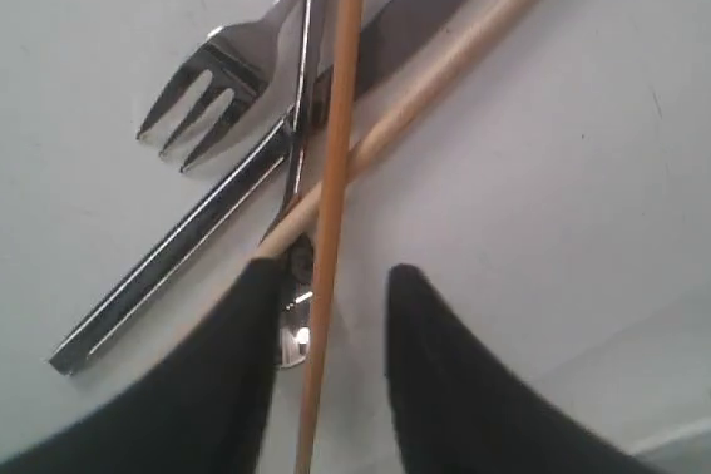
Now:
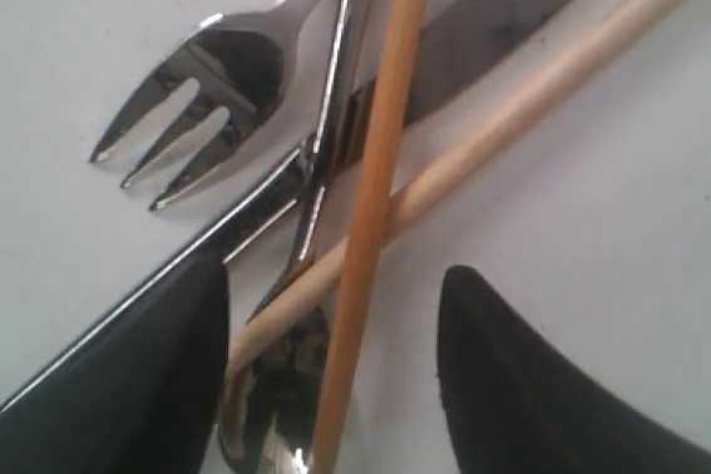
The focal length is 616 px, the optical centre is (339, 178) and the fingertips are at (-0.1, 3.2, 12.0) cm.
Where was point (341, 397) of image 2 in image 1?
[325, 308]
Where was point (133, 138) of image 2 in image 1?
[167, 119]
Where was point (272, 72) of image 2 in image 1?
[261, 63]
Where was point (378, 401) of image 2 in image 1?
[354, 305]
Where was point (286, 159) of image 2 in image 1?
[275, 127]
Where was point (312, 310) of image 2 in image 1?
[301, 234]
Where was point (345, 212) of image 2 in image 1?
[319, 161]
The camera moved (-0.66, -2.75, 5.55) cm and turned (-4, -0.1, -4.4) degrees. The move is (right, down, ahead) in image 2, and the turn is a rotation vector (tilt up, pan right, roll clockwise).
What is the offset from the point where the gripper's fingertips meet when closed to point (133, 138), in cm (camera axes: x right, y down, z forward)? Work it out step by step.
Match in image 1: (167, 119)
Lens distortion: small
Corrected for the turn = (167, 119) rotated by (4, 0.1, 4.4) degrees = (173, 62)
Disparity in y = 62 - 138 = -76 px
Pixels from centre = 62 - 178 = -116 px
Depth = (focal length × move down - pixels from centre × move ahead) / disparity = (616 × (-2.75) - (-116) × 5.55) / (-76) = (-1694 - (-643.8)) / (-76) = -1050.2 / (-76) = 13.8 cm
Right of the camera = (x - centre x) × depth / focal length = (133 - 339) × 13.8 / 616 = -4.6 cm
Down from the camera = (y - centre y) × depth / focal length = (138 - 178) × 13.8 / 616 = -0.9 cm
From the fingertips = (right, down, depth) - fingertips = (-4.6, -0.9, 13.8) - (-0.1, 3.2, 12.0) = (-4.5, -4.1, 1.8) cm
Between the fingers? no
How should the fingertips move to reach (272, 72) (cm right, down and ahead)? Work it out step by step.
Match in image 1: (261, 63)
Lens distortion: small
Corrected for the turn = (261, 63) rotated by (4, 0.1, 4.4) degrees = (272, 12)
Disparity in y = 12 - 72 = -60 px
Pixels from centre = 12 - 178 = -166 px
Depth = (focal length × move down - pixels from centre × move ahead) / disparity = (616 × (-2.75) - (-166) × 5.55) / (-60) = (-1694 - (-921.3)) / (-60) = -772.7 / (-60) = 12.9 cm
Right of the camera = (x - centre x) × depth / focal length = (272 - 339) × 12.9 / 616 = -1.4 cm
Down from the camera = (y - centre y) × depth / focal length = (72 - 178) × 12.9 / 616 = -2.2 cm
From the fingertips = (right, down, depth) - fingertips = (-1.4, -2.2, 12.9) - (-0.1, 3.2, 12.0) = (-1.3, -5.4, 0.9) cm
Between the fingers? no
